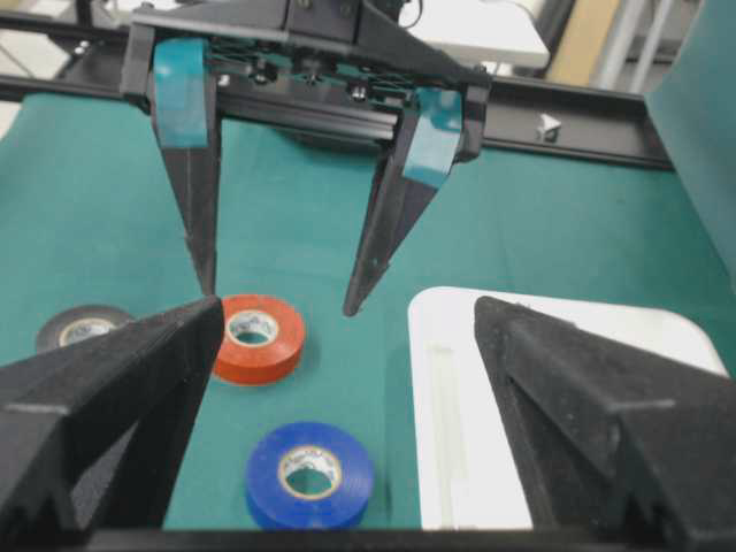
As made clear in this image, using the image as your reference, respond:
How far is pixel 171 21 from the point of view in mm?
239

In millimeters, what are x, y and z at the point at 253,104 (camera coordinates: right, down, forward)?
(-40, -66, 269)

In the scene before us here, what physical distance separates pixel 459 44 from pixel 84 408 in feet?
3.958

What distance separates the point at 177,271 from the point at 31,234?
122mm

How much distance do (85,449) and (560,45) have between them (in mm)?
2861

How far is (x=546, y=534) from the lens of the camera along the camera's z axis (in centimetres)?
8.4

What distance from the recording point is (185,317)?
0.433 ft

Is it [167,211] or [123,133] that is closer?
[167,211]

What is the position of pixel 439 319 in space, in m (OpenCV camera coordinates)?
(0.053, 0.023, 0.535)

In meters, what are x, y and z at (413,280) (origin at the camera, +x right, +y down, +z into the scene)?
(0.039, -0.005, 0.610)

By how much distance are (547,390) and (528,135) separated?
772 mm

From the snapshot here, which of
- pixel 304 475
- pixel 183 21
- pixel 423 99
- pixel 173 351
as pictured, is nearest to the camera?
pixel 173 351

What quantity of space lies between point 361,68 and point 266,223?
401mm

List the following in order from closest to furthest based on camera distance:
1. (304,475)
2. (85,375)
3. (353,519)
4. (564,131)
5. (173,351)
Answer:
(85,375)
(173,351)
(353,519)
(304,475)
(564,131)

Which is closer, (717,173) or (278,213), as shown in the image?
(278,213)

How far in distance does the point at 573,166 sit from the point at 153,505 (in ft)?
2.463

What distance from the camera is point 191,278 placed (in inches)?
22.52

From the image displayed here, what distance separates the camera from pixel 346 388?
507mm

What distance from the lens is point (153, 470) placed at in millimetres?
122

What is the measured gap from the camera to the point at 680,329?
1.811 feet

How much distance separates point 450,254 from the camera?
645mm

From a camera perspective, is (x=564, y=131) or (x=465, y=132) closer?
(x=465, y=132)

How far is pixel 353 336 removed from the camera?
0.549 metres
